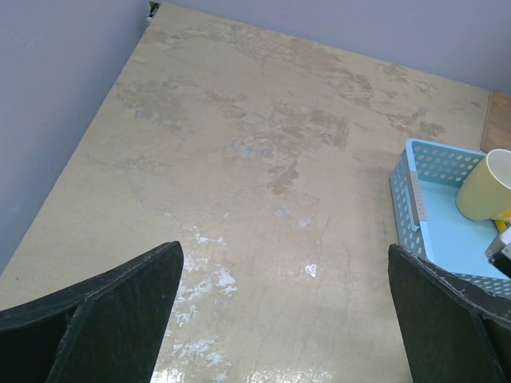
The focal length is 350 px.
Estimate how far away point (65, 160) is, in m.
0.485
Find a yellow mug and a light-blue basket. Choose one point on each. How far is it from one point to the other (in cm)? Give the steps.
Yellow mug: pixel (495, 191), depth ≈ 49.3 cm
Light-blue basket: pixel (450, 239), depth ≈ 53.5 cm
Offset across the image ≈ 8.9 cm
Depth offset = 53.5 - 49.3 = 4.2 cm
Distance = √(offset across the image² + depth offset²) = √(8.9² + 4.2²) = 9.8 cm
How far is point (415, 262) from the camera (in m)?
0.115
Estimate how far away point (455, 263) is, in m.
0.511
